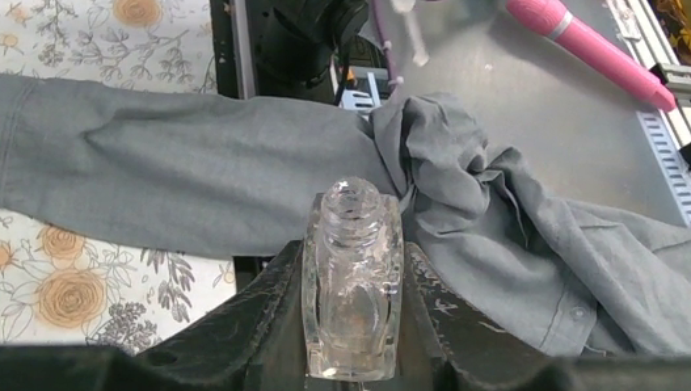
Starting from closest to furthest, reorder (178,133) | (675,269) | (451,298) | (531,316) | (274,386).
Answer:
1. (274,386)
2. (451,298)
3. (178,133)
4. (531,316)
5. (675,269)

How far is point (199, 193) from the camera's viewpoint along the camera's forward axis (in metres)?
0.398

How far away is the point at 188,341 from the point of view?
8.2 cm

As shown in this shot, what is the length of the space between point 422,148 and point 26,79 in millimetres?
271

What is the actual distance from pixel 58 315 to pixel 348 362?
0.312 m

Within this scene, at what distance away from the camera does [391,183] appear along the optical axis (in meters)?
0.416

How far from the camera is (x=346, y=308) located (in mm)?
116

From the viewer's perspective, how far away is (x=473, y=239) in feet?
1.419

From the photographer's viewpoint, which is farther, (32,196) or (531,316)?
(531,316)

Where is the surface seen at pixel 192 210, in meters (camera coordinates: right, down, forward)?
(-0.108, 0.010, 0.400)

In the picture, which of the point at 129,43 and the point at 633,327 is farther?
the point at 129,43

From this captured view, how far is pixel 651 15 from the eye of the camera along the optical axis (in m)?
0.764

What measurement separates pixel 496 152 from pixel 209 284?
9.52 inches

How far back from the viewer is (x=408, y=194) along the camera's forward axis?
16.19 inches

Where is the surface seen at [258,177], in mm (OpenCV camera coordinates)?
(-62, -13, 408)

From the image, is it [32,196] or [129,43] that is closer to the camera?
[32,196]

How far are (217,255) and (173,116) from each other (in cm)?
10.5

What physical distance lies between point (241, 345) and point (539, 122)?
566 mm

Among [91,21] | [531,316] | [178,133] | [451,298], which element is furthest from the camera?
[91,21]

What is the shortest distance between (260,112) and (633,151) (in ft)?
1.428

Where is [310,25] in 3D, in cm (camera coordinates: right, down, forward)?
(-2.5, -12.3, 40.6)

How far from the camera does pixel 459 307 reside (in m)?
0.098

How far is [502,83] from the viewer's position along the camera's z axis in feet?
1.975
